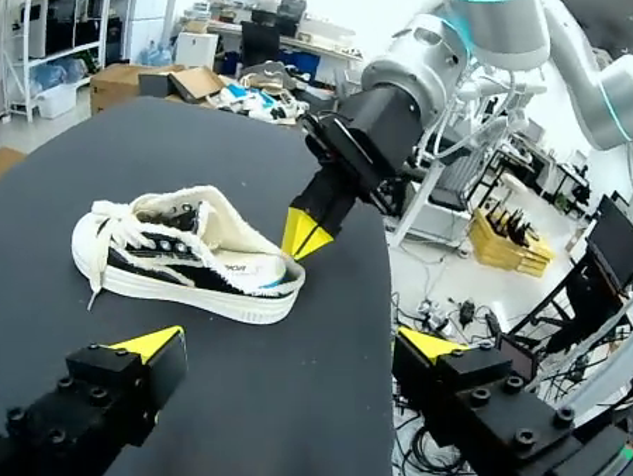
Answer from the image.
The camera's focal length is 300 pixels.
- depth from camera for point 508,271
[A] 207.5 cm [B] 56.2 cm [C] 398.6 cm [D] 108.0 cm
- A
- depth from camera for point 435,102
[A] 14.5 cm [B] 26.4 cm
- B
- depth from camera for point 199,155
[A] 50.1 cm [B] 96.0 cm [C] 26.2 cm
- A
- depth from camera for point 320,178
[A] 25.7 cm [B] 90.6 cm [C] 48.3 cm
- A
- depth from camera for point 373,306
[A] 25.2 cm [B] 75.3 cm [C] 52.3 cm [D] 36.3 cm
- D
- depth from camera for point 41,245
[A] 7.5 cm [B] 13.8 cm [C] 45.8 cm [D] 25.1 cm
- D
